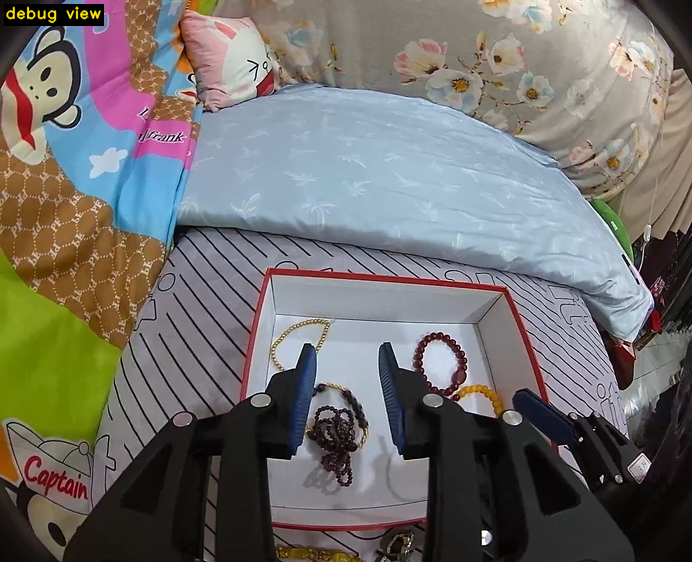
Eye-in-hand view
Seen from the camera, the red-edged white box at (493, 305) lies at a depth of 0.249 meters.
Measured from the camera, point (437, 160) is 0.490 meters away.
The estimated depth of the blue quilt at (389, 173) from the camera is 0.404 meters.
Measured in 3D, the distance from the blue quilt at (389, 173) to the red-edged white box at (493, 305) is 0.267 meters.
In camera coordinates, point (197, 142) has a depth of 0.404 meters.
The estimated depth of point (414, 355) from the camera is 0.241 meters.
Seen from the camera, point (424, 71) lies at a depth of 0.708 meters.
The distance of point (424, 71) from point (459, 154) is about 0.469 meters.
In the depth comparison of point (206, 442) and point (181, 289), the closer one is point (206, 442).
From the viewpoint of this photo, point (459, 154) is 0.560 meters away.
